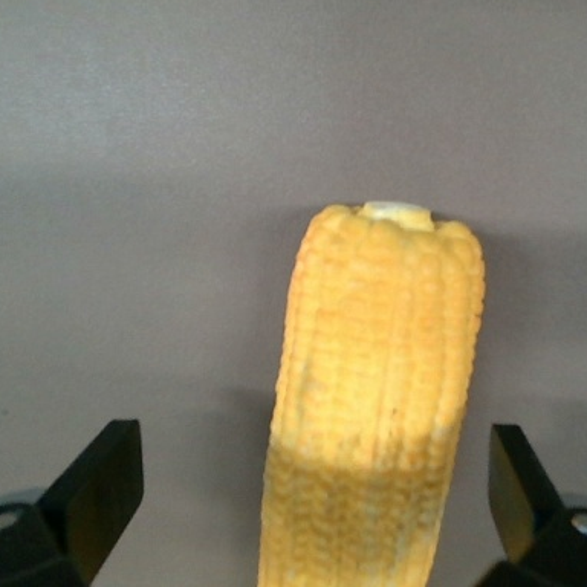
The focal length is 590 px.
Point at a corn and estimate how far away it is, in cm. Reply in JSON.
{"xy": [389, 280], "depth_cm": 13.9}
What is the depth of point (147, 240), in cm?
18.8
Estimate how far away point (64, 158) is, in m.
0.19
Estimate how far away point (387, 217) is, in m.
0.15
